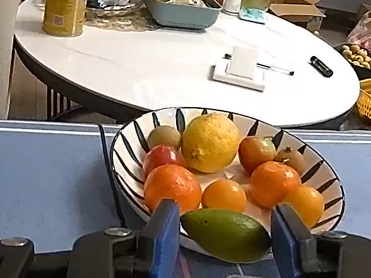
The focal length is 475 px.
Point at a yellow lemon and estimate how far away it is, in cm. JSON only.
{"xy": [211, 143], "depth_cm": 36.7}
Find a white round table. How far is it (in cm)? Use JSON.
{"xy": [159, 66], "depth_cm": 86.1}
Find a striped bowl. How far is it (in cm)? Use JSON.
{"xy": [323, 170], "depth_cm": 38.7}
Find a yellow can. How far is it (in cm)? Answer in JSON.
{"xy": [64, 3], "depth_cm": 85.3}
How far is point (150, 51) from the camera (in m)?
0.920
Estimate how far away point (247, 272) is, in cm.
30.7
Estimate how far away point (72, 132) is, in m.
0.399
